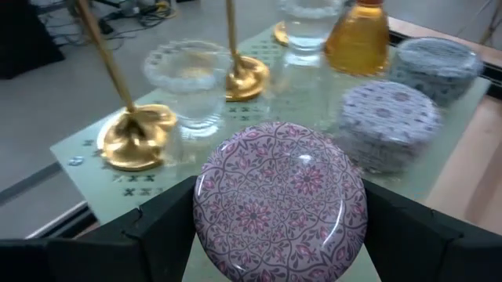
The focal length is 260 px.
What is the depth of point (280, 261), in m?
0.076
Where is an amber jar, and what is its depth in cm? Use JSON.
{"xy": [358, 35], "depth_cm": 24.4}
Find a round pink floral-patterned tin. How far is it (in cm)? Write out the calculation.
Position in the image: (280, 200)
Edge pixels: (194, 202), (365, 202)
Apparent size = 365 - 194 = 171 px
Real size ≈ 5.9 cm
Depth = focal length · real size / apparent size = 260 · 5.9 / 171 = 9.0 cm
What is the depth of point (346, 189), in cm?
8.6
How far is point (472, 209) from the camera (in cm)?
31.9
